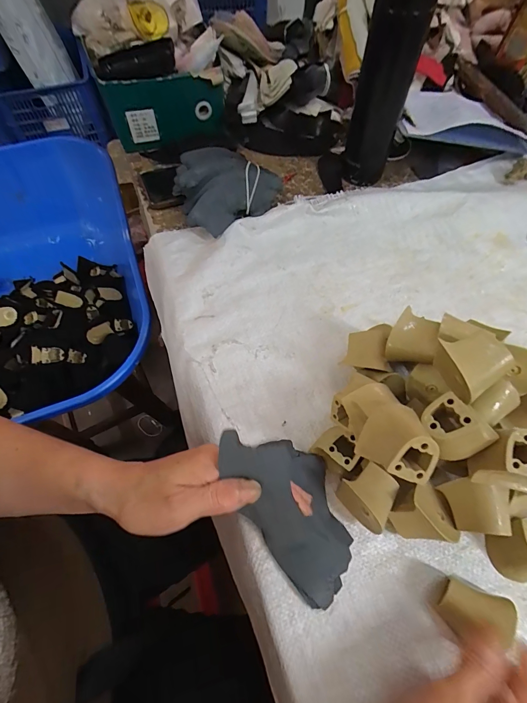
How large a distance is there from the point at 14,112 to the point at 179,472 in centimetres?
177.1

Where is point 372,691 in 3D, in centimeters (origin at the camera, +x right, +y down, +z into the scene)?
(7.7, 24.0, 23.6)

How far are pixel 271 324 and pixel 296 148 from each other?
1.195 feet

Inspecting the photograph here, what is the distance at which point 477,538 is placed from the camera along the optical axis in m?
0.290

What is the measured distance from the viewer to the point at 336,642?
9.83 inches

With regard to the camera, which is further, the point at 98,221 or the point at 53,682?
the point at 98,221

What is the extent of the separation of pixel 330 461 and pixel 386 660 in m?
0.144

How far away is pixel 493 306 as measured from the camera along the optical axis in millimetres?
410

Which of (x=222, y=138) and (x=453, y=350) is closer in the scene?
(x=453, y=350)

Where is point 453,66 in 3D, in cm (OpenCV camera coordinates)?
(32.5, -48.7, 57.1)

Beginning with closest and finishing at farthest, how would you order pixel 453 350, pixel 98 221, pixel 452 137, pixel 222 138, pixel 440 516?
pixel 453 350
pixel 440 516
pixel 452 137
pixel 222 138
pixel 98 221

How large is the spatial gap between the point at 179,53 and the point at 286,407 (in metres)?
0.590

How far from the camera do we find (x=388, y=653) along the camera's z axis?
0.248 meters

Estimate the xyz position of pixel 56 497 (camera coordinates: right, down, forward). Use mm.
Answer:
(-154, 109, 249)

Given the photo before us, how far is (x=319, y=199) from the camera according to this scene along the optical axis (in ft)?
1.597

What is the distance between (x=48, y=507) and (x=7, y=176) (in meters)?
0.723

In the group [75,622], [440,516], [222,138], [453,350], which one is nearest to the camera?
[453,350]

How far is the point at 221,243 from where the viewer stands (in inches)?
16.89

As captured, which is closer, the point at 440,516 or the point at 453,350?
the point at 453,350

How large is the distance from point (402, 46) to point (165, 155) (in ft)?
1.173

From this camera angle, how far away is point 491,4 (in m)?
0.560

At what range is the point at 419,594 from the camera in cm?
26.6

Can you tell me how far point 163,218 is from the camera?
0.464 metres
